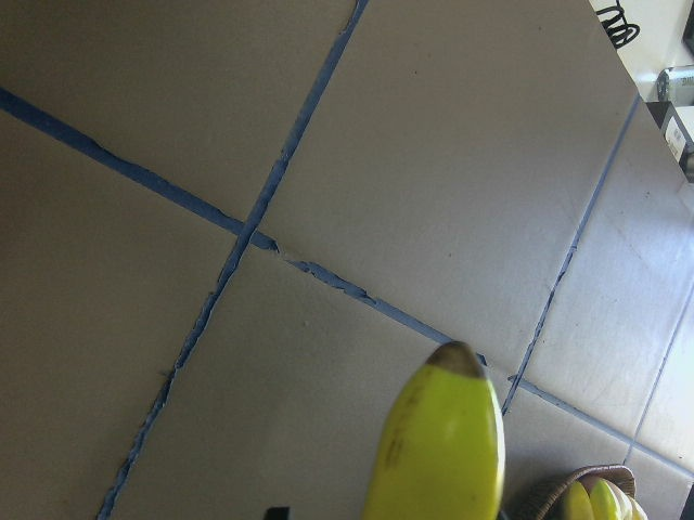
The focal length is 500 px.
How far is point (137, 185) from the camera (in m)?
0.307
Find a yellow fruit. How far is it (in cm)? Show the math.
Position in the image: (577, 498)
Opposite edges: (562, 501), (590, 501)
Size in the image = 590 − 562 = 28 px
Real size ≈ 3.4 cm
Depth = focal length × real size / size in the image = 500 × 3.4 / 28 = 60.7 cm
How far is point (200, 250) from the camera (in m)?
0.338
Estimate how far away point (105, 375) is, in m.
0.316
